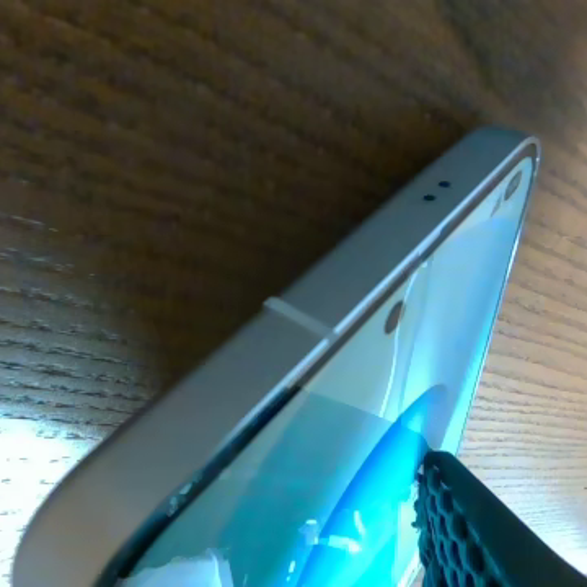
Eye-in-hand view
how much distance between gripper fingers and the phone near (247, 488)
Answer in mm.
36mm
